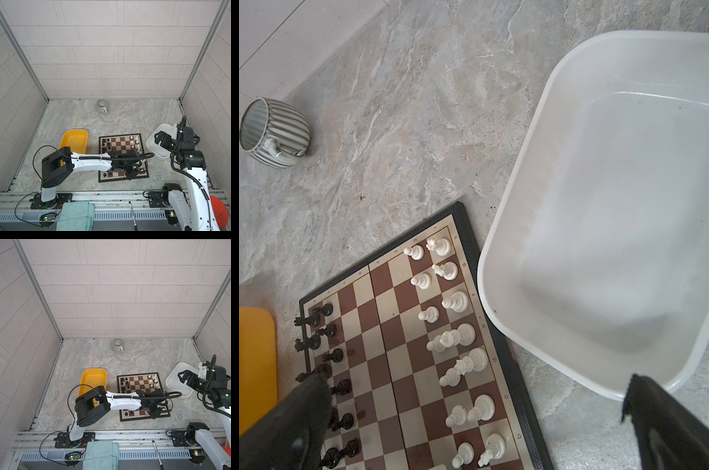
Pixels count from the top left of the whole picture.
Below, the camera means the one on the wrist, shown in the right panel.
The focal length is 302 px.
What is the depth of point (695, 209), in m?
0.250
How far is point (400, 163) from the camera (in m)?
0.419
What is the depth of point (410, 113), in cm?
42.7
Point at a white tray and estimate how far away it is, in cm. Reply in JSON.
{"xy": [643, 211], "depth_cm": 26.7}
